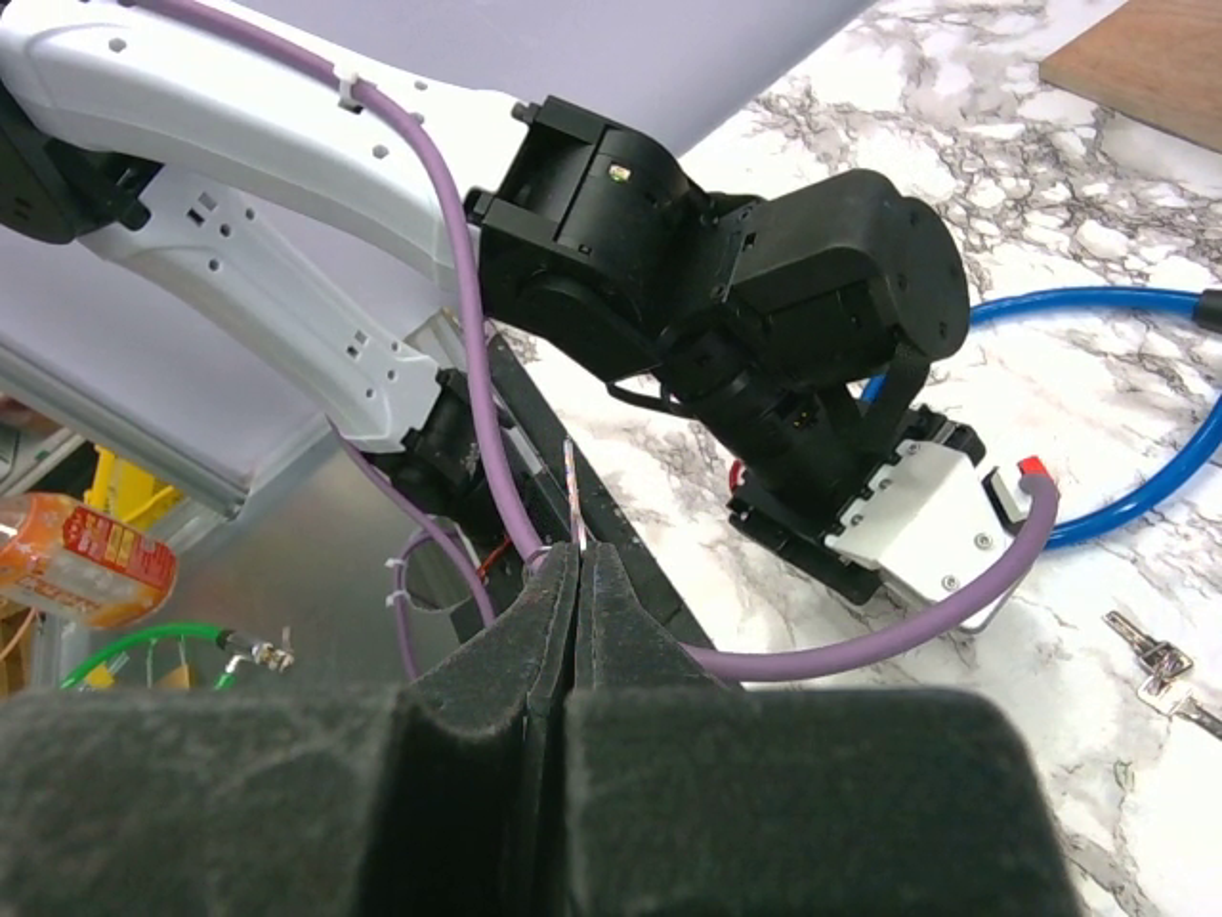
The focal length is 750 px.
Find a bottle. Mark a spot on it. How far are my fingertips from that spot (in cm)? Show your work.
Where the fingertips would meet: at (585, 562), depth ≈ 14.9 cm
Bottle: at (79, 564), depth ≈ 66.8 cm
Forward = object depth - fingertip depth = 66.8 - 14.9 = 51.9 cm
Right of the fingertips ≈ -47.8 cm
Down from the fingertips ≈ 7.2 cm
Total distance = sqrt(forward^2 + right^2 + down^2) = sqrt(51.9^2 + (-47.8)^2 + 7.2^2) = 70.9 cm
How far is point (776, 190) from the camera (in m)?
0.663
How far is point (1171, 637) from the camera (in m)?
0.363
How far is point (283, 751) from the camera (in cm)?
3.3
